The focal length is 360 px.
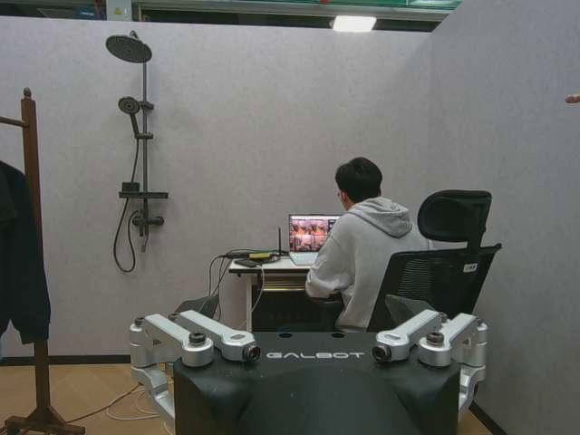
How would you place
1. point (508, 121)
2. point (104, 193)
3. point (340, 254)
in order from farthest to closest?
1. point (104, 193)
2. point (508, 121)
3. point (340, 254)

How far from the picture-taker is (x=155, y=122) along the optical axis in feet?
7.421

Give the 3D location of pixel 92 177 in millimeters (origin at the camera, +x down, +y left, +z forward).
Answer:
(-276, 1239, 2260)

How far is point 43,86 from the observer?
220.8 centimetres

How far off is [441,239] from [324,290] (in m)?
0.473

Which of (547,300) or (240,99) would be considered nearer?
(547,300)

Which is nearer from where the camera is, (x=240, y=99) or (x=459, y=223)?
(x=459, y=223)

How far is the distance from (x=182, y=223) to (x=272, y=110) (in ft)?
3.078

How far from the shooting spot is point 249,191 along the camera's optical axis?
7.627ft

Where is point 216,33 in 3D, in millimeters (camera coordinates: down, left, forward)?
(-1184, 445, 2233)

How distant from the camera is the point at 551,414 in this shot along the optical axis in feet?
4.450

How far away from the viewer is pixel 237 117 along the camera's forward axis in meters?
2.290

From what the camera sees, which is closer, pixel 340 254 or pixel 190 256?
pixel 340 254

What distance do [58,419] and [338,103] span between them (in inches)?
89.93

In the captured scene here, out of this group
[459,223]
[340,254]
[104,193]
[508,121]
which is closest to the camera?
[459,223]

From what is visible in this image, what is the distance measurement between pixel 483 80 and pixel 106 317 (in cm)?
261.7

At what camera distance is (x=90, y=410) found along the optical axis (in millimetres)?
1843

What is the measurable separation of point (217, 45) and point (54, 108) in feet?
3.599

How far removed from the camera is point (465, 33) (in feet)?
6.356

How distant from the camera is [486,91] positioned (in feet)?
5.741

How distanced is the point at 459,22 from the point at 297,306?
189.5 cm

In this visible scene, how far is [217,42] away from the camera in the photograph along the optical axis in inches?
88.65

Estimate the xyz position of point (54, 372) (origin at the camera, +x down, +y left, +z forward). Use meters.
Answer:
(0.960, 1.455, 2.210)
